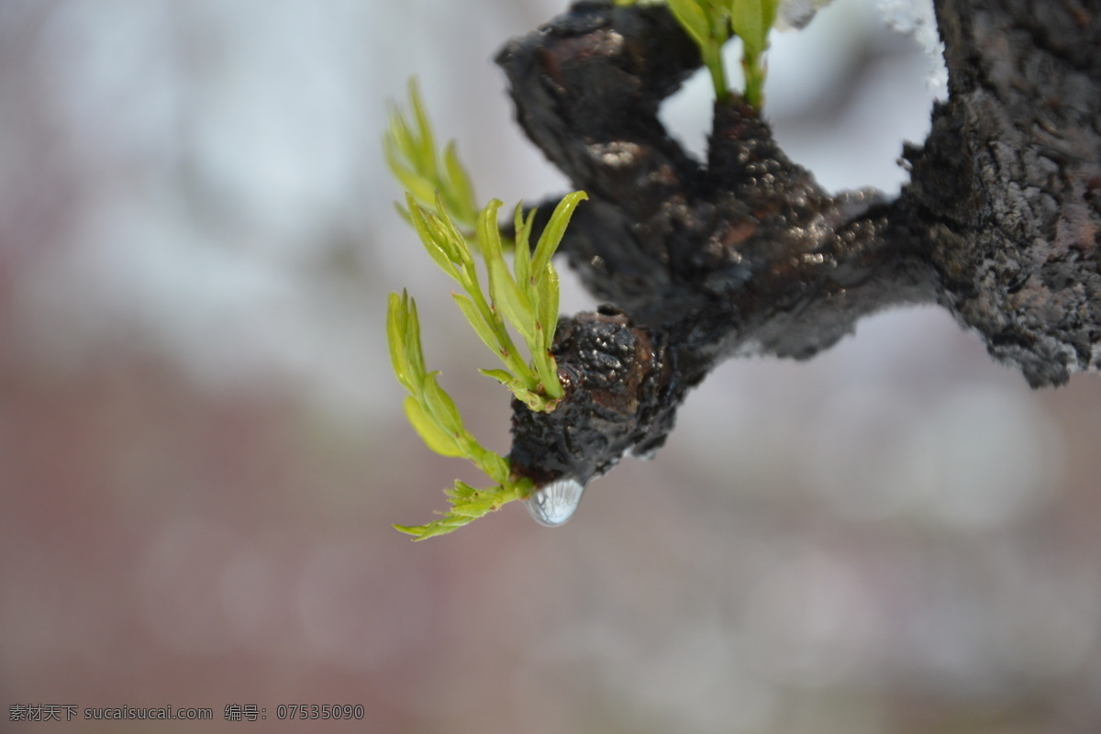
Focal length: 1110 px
Prompt: Please report the distance between the lens and the young green leaf at (549, 304).
Response: 0.096m

Prompt: From the camera's point of view, which is nearer: point (1073, 324) or point (588, 22)?
Response: point (1073, 324)

Prompt: How far away does the small sprout on branch at (444, 427) sit from the point where this was shot?
Response: 0.099m

Prompt: Say whether point (1002, 107) sits closer to the lens than point (600, 182) does. (yes/no)
Response: yes

Prompt: Calculate the distance from the young green leaf at (549, 304) to the small sprout on branch at (444, 427).
Response: 0.015m

Prompt: What is the direct line distance between point (1073, 324) and point (588, 22)?
Response: 0.056m

